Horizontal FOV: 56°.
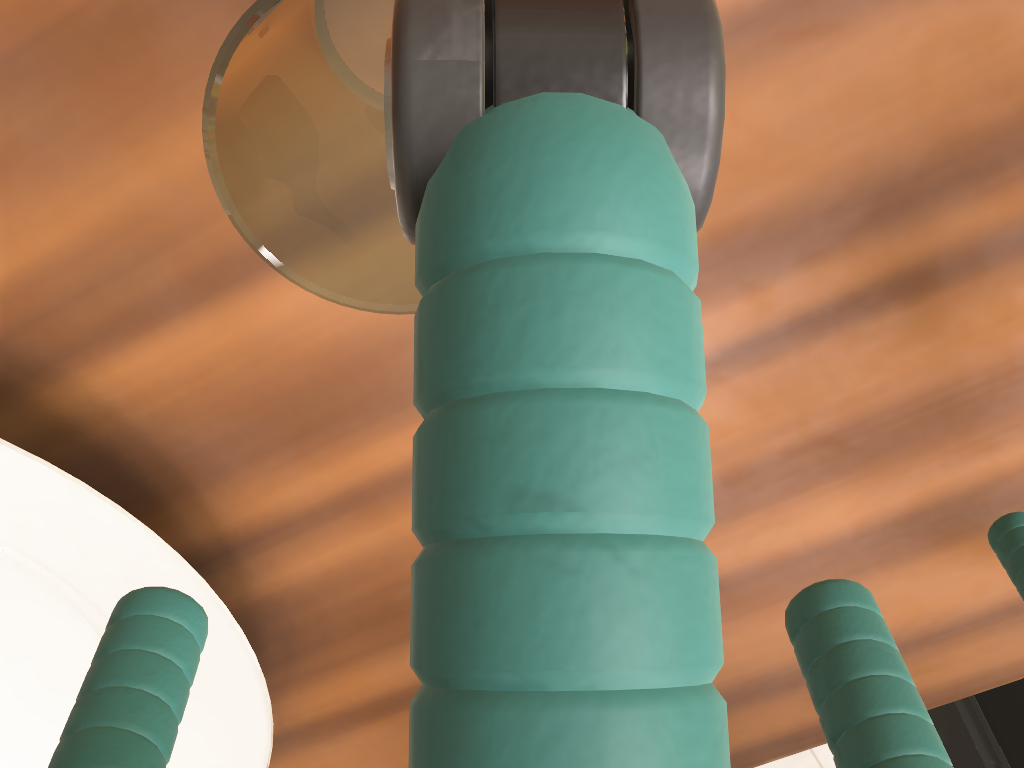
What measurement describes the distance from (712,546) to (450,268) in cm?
30.6

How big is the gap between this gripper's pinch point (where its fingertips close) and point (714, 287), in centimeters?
16.1

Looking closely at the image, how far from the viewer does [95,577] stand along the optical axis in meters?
0.297

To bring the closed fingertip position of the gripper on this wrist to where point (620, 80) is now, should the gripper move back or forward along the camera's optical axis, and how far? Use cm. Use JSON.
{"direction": "back", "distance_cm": 8.6}

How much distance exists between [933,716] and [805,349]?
658 mm

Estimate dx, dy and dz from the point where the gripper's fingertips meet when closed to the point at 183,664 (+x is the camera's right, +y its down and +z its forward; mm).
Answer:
(-44, 29, 3)

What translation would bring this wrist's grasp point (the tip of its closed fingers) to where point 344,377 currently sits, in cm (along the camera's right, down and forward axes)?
(-4.9, -1.2, 15.8)

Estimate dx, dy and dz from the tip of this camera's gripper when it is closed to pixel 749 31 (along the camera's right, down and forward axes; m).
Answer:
(0.059, -0.095, 0.104)

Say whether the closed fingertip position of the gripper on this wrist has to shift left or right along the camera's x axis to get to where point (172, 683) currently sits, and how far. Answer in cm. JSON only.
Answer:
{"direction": "left", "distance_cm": 4.5}

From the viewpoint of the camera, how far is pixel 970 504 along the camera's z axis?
328 mm

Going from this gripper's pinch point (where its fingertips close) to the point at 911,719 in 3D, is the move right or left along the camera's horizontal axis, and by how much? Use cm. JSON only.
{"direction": "right", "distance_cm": 5.3}

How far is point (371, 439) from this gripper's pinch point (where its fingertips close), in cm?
17.8

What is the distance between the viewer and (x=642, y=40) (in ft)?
0.149

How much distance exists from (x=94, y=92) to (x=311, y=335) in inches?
3.32

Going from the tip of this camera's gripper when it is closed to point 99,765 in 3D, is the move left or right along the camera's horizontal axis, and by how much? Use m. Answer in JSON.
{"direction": "left", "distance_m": 0.049}

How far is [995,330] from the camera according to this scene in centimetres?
28.7

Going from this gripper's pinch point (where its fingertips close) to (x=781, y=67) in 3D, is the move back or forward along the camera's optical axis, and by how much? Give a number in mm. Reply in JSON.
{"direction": "forward", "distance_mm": 110}

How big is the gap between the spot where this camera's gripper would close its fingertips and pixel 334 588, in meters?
0.227

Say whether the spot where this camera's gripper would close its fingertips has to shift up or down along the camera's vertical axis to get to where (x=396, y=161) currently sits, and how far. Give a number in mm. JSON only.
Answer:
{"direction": "up", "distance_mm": 21}

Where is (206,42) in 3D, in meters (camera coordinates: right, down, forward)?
(-0.073, -0.082, 0.232)
